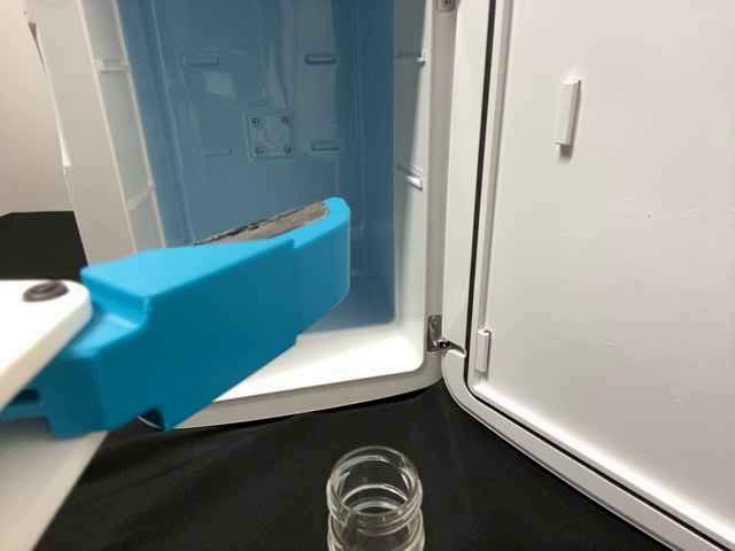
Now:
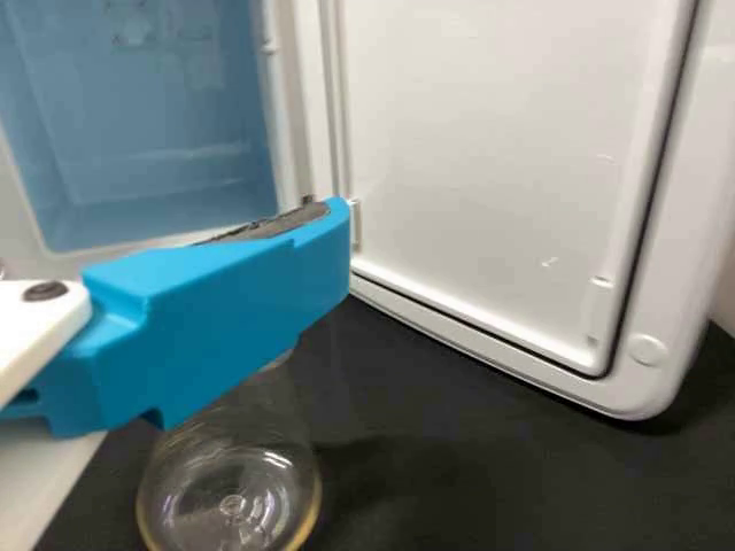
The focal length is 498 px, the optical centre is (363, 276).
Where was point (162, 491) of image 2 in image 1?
out of view
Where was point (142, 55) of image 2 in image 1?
[278, 164]
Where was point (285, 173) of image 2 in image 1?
[409, 288]
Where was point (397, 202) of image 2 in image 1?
[538, 344]
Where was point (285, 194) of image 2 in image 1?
[405, 305]
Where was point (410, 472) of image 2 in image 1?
out of view
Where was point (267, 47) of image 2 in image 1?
[411, 179]
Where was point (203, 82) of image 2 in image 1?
[328, 187]
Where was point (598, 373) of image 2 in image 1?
out of view
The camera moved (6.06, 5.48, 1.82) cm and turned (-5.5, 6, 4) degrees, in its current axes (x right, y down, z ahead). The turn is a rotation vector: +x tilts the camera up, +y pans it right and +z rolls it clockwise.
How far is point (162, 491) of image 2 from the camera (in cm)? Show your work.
Same point in image 1: out of view, so can't triangulate
Depth by eye ≈ 25.7 cm
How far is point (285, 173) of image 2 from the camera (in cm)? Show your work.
Same point in image 1: (409, 288)
Lens distortion: small
With the camera's turn undone = (409, 288) rotated by (5.5, -6, -4) degrees = (356, 239)
Parallax in x = 356 − 285 = 71 px
Pixels from centre = 356 − 363 = -7 px
Depth = (focal length × move right − pixels from centre × move ahead) / parallax = (498 × 6.06 − (-7) × 1.82) / 71 = (3017.88 − (-12.74)) / 71 = 3030.62 / 71 = 42.7 cm
